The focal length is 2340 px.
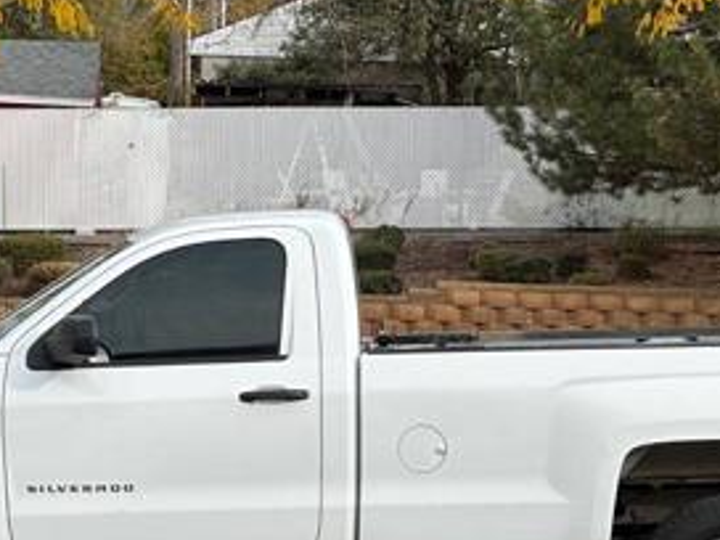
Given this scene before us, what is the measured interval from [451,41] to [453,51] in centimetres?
34

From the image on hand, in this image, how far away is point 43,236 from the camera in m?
33.9

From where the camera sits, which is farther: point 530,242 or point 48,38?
point 48,38

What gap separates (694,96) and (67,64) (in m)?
23.8

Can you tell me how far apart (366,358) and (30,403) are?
1.37 m

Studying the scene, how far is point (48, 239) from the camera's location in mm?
33382

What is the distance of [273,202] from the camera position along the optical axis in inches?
1456

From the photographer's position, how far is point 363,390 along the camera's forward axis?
9.38 meters

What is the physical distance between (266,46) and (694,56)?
2489 cm

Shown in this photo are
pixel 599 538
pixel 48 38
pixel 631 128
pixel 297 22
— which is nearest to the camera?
pixel 599 538

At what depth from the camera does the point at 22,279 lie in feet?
108

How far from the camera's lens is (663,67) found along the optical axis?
2825 centimetres

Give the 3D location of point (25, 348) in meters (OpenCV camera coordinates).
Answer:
(-1.36, 0.32, 9.49)

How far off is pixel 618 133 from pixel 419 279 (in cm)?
496

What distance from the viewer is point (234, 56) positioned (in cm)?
5136

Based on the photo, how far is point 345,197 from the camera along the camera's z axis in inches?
1469

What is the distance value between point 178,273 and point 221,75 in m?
43.9

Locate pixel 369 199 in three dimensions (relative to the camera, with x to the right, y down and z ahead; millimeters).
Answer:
(148, -1117, 37275)

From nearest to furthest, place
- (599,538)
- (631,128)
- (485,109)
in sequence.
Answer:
1. (599,538)
2. (631,128)
3. (485,109)

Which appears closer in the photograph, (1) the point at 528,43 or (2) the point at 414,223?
(1) the point at 528,43

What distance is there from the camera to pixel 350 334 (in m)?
9.47

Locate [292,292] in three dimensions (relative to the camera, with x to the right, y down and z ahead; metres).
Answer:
(-0.28, 0.09, 9.55)
